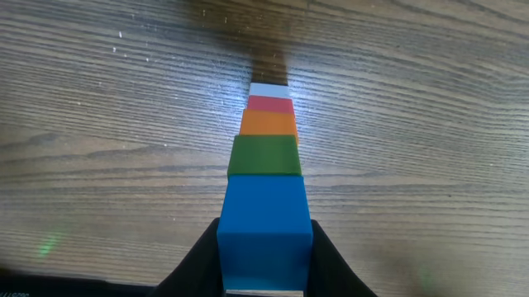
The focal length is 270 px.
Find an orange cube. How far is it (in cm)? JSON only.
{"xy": [263, 123], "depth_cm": 12.1}
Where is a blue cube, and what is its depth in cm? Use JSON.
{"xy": [265, 227], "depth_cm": 7.4}
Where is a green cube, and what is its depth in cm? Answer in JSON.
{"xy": [265, 155], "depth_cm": 10.0}
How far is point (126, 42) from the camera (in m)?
0.168
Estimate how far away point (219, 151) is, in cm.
21.1
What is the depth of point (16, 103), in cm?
18.9
